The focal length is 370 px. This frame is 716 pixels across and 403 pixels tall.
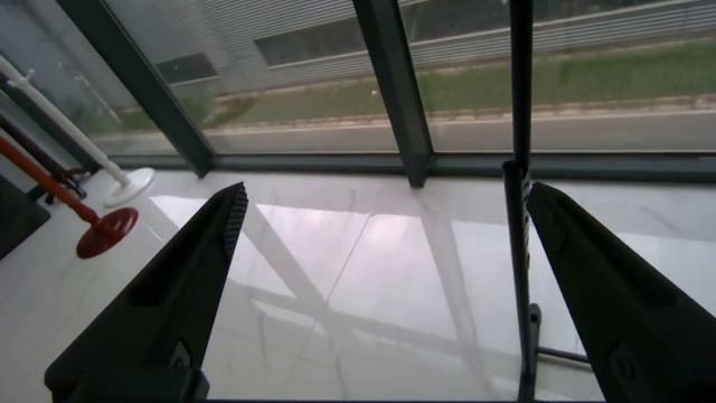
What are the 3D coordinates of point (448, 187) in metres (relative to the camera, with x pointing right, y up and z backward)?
(0.309, 0.052, -1.201)

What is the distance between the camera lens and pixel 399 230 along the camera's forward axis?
45.36 inches

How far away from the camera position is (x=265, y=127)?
162.9cm

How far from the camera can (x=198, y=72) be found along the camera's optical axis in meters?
1.523

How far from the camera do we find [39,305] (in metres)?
1.743

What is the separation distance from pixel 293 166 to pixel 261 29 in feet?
1.796

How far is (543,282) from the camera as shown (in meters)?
0.871

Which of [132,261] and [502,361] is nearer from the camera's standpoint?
[502,361]

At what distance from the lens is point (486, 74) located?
107.7 centimetres

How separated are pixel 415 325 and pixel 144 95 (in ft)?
4.951

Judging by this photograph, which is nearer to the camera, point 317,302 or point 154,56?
point 317,302

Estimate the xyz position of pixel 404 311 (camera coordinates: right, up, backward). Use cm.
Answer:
(13.4, -28.6, -96.6)

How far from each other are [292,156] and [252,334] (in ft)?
2.657

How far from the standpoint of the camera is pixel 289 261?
1250 millimetres

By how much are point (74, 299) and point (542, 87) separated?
2051 mm

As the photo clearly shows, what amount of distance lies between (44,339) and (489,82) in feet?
6.638

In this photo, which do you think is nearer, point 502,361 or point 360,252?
point 502,361

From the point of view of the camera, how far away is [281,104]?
58.45 inches

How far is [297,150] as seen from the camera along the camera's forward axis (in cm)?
165.9

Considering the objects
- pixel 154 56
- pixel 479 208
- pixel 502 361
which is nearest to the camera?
pixel 502 361

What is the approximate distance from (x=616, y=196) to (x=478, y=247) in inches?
15.68

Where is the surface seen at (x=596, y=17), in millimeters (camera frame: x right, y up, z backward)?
(584, 446, -872)

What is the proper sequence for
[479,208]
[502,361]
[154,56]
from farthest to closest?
[154,56], [479,208], [502,361]
